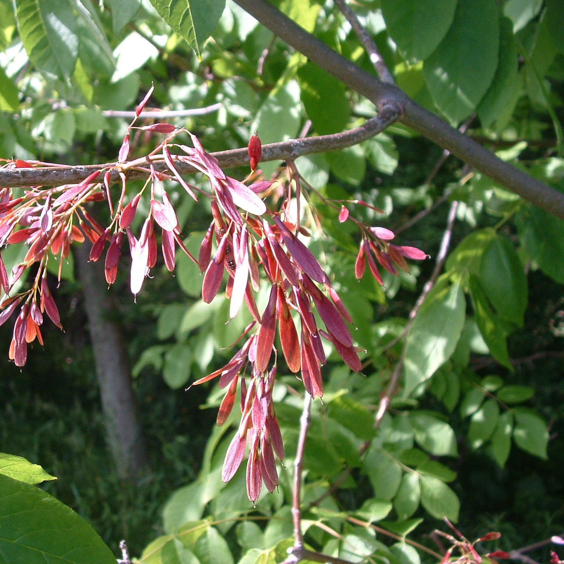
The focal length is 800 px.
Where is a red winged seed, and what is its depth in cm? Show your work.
Position in the image: (240, 271)
Edge pixels: (233, 317), (244, 226)
Size in the image = √((244 − 233)² + (317 − 226)²) = 92 px
Real size ≈ 3.1 cm
Depth = focal length × real size ÷ size in the image = 800 × 3.1 ÷ 92 = 27.0 cm
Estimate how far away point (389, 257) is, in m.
0.399
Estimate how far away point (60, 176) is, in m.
0.311
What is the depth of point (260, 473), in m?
0.309
